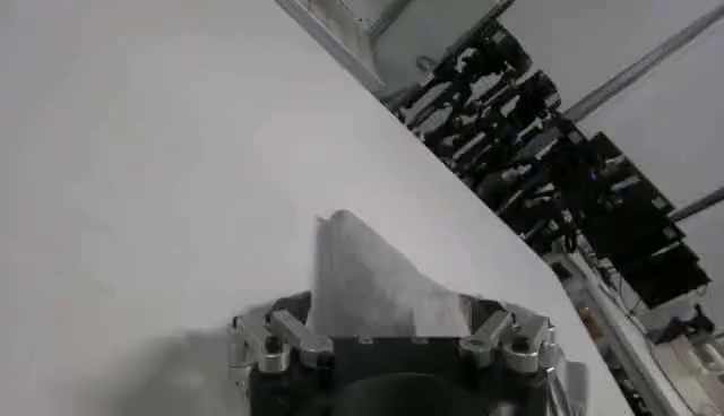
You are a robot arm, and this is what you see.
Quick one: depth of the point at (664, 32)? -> 161.8cm
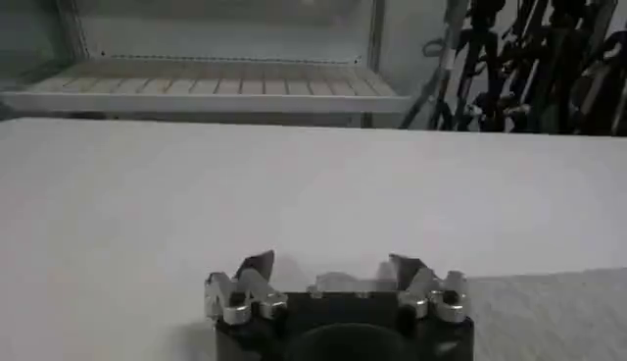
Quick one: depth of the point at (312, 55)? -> 109.3cm
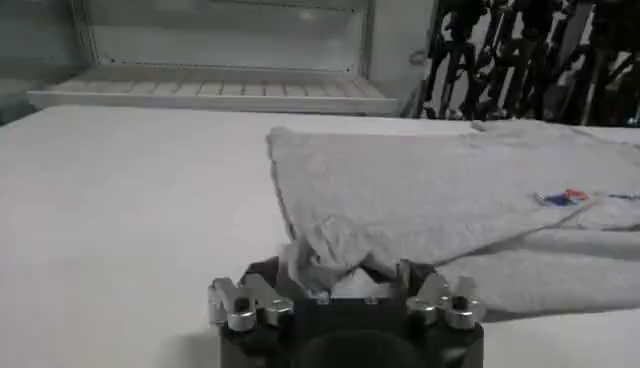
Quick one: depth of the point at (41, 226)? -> 25.9cm
